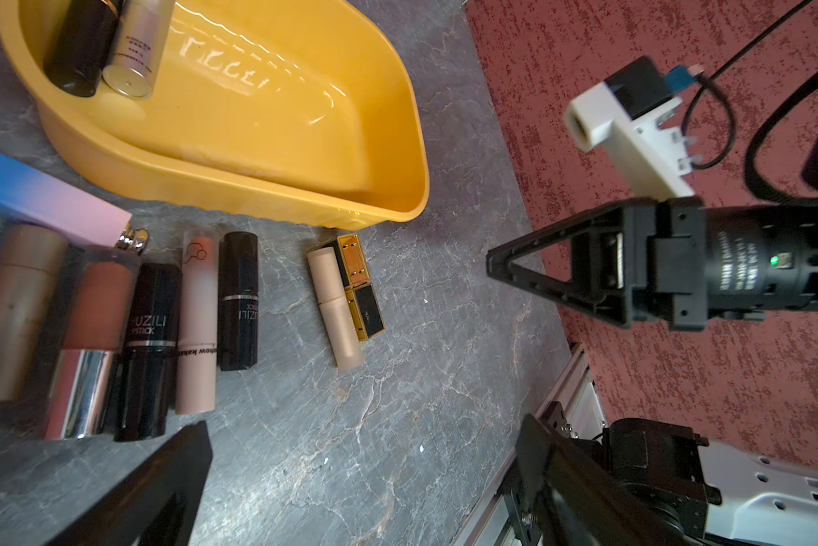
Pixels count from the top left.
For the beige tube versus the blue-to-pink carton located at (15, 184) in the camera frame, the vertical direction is down.
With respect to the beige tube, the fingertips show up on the right side of the frame.
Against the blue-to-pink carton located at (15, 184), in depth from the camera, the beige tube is farther.
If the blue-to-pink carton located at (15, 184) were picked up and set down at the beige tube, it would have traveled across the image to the right.
